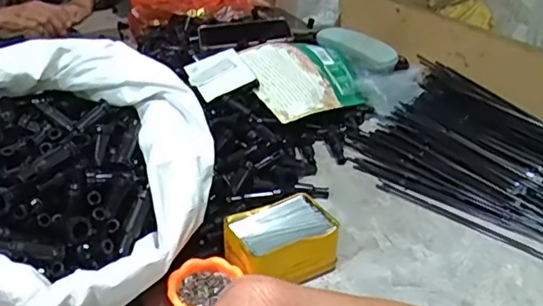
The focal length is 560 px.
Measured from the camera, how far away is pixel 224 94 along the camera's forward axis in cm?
86.4

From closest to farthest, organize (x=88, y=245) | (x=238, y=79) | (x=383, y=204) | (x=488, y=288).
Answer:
1. (x=88, y=245)
2. (x=488, y=288)
3. (x=383, y=204)
4. (x=238, y=79)

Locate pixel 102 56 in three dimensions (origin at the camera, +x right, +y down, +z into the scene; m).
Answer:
(-0.204, -0.116, 0.678)

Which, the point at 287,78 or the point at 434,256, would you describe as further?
the point at 287,78

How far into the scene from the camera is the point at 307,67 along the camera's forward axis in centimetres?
96.8

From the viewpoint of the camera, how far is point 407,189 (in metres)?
0.79

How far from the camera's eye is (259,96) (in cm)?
87.3

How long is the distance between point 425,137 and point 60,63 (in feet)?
1.72

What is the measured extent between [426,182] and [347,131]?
180 millimetres

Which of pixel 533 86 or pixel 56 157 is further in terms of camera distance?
pixel 533 86

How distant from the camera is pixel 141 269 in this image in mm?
508

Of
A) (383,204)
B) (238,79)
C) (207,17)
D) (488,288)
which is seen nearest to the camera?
(488,288)

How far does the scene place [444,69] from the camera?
1.03 meters

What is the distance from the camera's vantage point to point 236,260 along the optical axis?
603mm

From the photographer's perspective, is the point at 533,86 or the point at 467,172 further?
the point at 533,86

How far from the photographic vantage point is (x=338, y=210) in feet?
2.46

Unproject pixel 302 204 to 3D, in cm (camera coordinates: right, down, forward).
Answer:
(3.7, 6.0, 66.2)

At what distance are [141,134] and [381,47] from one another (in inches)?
22.05

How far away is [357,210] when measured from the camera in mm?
749

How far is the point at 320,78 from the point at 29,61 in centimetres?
48.4

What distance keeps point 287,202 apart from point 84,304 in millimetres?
268

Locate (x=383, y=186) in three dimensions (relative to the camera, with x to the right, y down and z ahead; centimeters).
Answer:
(16.0, 4.7, 80.4)

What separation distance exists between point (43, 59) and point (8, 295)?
30.5 cm
